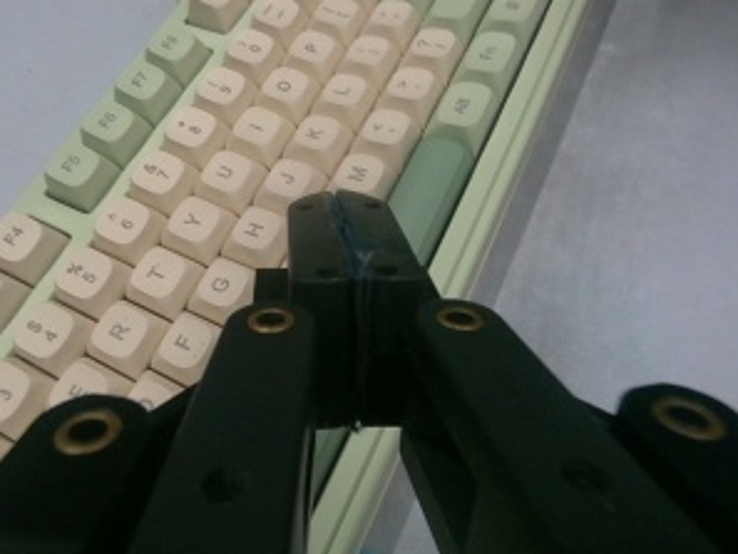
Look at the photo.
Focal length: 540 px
If I'm looking through this camera, how far away is the spot at (416, 55)?
17.9 centimetres
Depth to the spot at (361, 262), please.
8.8 centimetres
In this image, which is closer: the spot at (200, 358) or the spot at (311, 286)?
the spot at (311, 286)
How far away from the viewer does the spot at (132, 294) sit?
14.5 centimetres
Report the depth value at the spot at (694, 157).
18.8 centimetres
Looking at this photo, what's the depth of the spot at (304, 95)?
17.5 centimetres
how far the spot at (304, 95) from the spot at (200, 358)
9.3 centimetres
